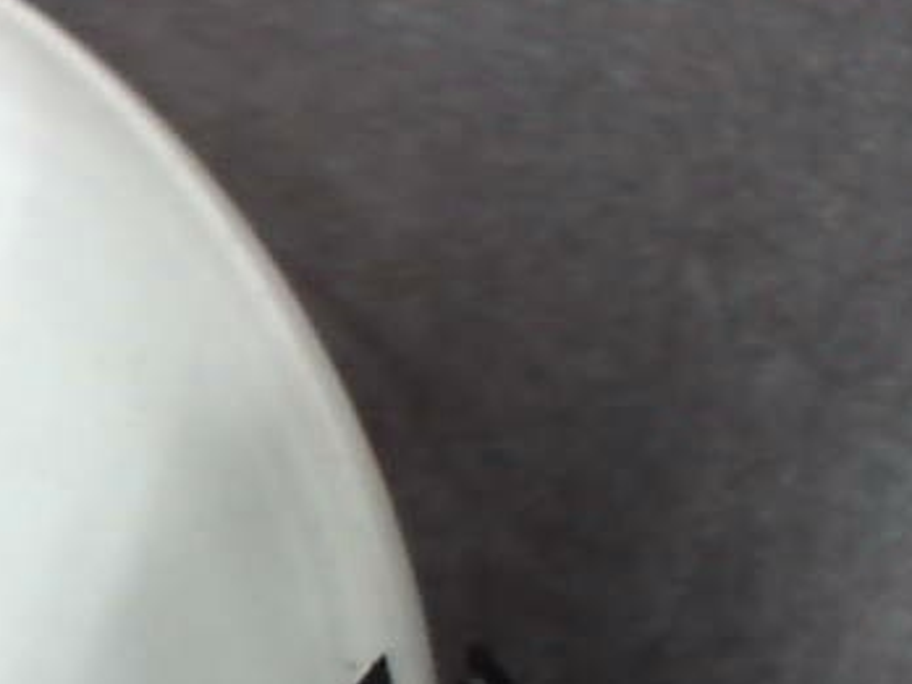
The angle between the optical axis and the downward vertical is 20°.
